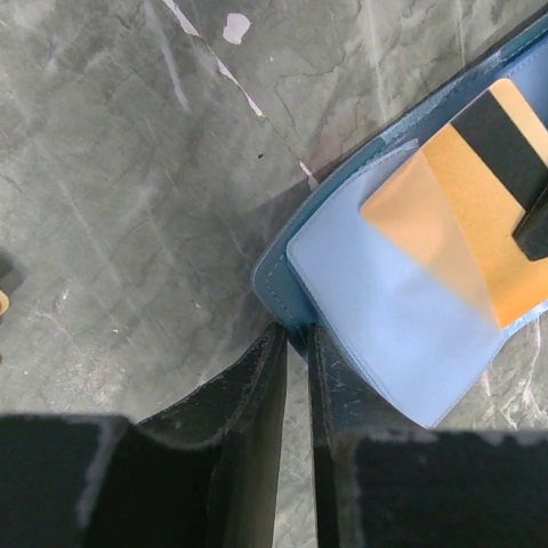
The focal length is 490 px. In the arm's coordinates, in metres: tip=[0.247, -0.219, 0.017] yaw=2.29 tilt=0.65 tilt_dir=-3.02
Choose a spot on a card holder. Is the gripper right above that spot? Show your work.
Card holder: pixel (372, 308)
Where the gripper would land: (288, 322)
Error right in the image ≈ 0.024 m
Error up in the image ≈ 0.005 m
Image right, in the arm's axes = (cos(yaw), sin(yaw)) = (cos(2.29), sin(2.29)) = (-0.659, 0.752)
Image up, in the arm's axes = (-sin(yaw), cos(yaw)) = (-0.752, -0.659)
Move = error right · image right + error up · image up = 0.024 · (-0.659, 0.752) + 0.005 · (-0.752, -0.659) = (-0.020, 0.015) m
New position = tip + move = (0.247, -0.219) + (-0.020, 0.015) = (0.227, -0.204) m
Length of the move = √((-0.020)² + 0.015²) = 0.025 m
Lined up (within 0.02 m)? 0.025 ≥ 0.02, so no
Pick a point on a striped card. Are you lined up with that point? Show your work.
Striped card: pixel (469, 227)
Where the gripper would land: (288, 322)
Error right in the image ≈ 0.058 m
Error up in the image ≈ 0.029 m
Image right, in the arm's axes = (cos(yaw), sin(yaw)) = (cos(2.29), sin(2.29)) = (-0.659, 0.752)
Image up, in the arm's axes = (-sin(yaw), cos(yaw)) = (-0.752, -0.659)
Move = error right · image right + error up · image up = 0.058 · (-0.659, 0.752) + 0.029 · (-0.752, -0.659) = (-0.060, 0.025) m
New position = tip + move = (0.247, -0.219) + (-0.060, 0.025) = (0.187, -0.194) m
Length of the move = √((-0.060)² + 0.025²) = 0.065 m
Lined up (within 0.02 m)? 0.065 ≥ 0.02, so no
